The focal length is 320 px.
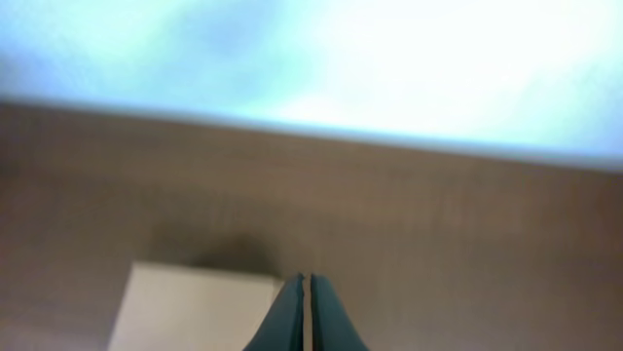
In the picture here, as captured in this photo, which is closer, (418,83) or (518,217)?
(418,83)

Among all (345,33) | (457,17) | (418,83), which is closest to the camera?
(457,17)

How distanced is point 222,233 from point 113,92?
373 millimetres

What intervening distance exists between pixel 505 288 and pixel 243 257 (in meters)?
0.396

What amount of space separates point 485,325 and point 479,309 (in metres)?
0.020

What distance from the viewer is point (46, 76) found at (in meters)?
0.624

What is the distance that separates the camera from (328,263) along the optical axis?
1.627 ft

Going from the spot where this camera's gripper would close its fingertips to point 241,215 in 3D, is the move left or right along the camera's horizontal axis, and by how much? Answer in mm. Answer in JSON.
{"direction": "left", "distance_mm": 115}

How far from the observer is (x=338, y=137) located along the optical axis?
58.6 cm

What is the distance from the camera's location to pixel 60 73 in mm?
605

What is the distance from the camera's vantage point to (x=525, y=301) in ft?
1.448

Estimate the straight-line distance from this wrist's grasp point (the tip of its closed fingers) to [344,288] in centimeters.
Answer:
41.1

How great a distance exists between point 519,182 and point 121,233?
68.6cm

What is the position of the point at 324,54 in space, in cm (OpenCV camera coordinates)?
(2.1, -16.1, 42.2)

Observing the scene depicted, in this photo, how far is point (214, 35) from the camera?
429mm

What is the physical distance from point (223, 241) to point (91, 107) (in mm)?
457

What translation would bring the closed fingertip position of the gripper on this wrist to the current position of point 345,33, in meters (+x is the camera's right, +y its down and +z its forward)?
(0.045, -0.206, 0.289)

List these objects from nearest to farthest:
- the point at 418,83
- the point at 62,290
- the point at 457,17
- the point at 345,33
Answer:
the point at 457,17, the point at 345,33, the point at 418,83, the point at 62,290

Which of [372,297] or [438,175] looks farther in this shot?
[438,175]

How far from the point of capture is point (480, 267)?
466mm

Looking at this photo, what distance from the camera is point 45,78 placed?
24.94 inches

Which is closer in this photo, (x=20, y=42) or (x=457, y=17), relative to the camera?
(x=457, y=17)

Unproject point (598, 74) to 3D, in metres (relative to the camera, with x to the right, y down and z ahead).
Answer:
(0.340, -0.117, 0.367)

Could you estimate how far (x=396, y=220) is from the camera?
1.673 feet

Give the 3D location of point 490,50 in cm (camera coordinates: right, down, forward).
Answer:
(21.1, -14.4, 36.4)

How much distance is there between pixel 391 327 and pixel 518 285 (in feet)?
0.632

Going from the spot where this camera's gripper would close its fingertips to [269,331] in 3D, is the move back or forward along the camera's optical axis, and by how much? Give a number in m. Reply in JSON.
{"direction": "back", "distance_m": 0.033}
